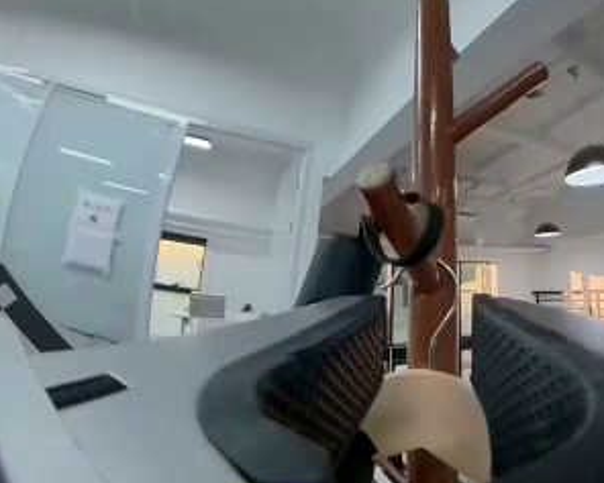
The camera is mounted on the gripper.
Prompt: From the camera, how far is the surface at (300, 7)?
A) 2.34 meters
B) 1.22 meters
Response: A

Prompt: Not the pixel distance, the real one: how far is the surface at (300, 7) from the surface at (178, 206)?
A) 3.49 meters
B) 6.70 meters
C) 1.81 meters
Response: A

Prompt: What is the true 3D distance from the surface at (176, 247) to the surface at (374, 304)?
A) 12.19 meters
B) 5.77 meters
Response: B

